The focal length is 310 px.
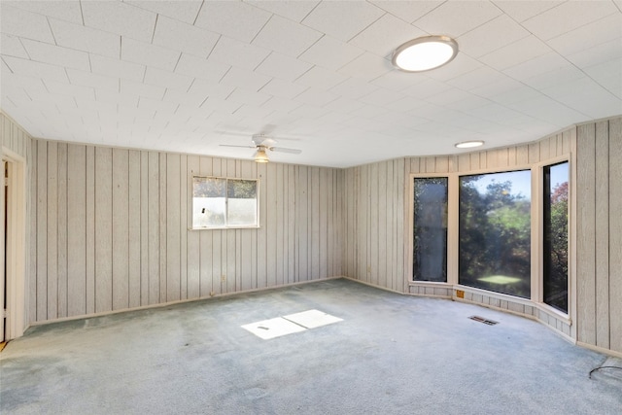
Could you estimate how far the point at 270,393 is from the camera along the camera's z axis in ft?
8.14

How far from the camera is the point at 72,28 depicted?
158 cm

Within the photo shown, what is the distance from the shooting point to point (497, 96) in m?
2.54

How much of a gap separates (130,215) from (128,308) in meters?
1.39

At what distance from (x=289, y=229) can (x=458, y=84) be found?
4.51 metres

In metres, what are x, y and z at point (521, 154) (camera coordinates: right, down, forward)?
(2.98, -0.76, 4.39)

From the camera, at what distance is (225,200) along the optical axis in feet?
18.3

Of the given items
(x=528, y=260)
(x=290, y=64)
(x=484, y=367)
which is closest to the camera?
(x=290, y=64)

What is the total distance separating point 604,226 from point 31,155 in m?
6.74

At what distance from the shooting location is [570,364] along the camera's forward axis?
9.67 feet

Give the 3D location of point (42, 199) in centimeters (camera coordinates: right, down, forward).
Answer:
(-356, -10, 411)

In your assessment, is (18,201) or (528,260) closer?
(18,201)

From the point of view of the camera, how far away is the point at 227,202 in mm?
5609

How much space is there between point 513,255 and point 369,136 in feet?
9.11

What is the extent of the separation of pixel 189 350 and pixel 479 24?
12.0 ft

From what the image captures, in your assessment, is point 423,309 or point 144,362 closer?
point 144,362

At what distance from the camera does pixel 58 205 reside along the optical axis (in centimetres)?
421

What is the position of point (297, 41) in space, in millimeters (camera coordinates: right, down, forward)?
(-72, -915, 1709)

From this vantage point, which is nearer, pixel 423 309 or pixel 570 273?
pixel 570 273

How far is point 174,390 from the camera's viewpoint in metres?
2.53

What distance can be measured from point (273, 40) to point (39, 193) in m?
4.20

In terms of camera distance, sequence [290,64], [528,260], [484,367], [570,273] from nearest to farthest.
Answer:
[290,64]
[484,367]
[570,273]
[528,260]

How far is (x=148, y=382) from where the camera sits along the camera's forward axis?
8.67 ft
